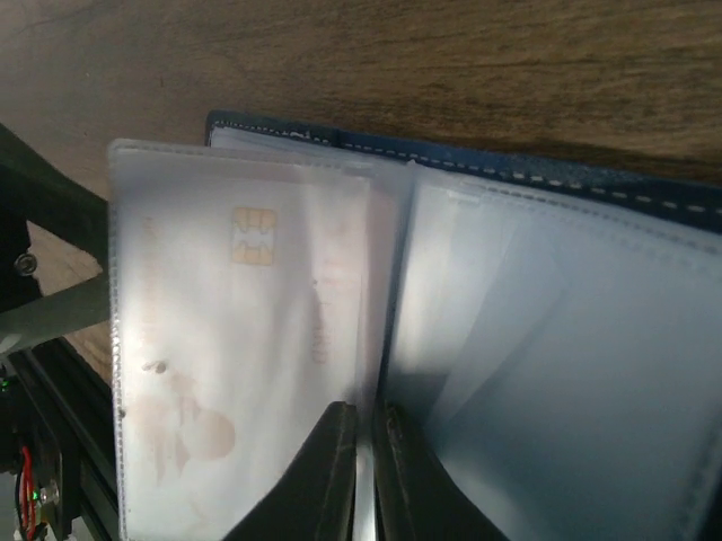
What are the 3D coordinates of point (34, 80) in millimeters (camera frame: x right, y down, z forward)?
(-207, -121, 278)

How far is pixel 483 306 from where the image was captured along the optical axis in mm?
78

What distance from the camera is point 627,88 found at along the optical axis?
6.6 cm

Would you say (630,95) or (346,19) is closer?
(630,95)

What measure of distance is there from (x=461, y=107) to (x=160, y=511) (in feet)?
0.38

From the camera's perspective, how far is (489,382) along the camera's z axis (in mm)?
78

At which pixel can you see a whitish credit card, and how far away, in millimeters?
[241,338], 95 millimeters

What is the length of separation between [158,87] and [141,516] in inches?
5.73

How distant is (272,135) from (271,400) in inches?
2.81

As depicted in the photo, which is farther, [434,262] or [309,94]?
[309,94]

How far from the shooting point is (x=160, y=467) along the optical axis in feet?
0.34

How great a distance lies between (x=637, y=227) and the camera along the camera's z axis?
0.203 ft

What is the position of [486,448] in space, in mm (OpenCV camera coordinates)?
(23, 32, 79)

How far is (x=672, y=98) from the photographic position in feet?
0.21

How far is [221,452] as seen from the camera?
0.10 metres

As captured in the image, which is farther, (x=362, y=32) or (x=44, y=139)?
(x=44, y=139)

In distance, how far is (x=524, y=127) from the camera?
0.08 metres

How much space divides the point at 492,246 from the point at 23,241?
0.13 metres
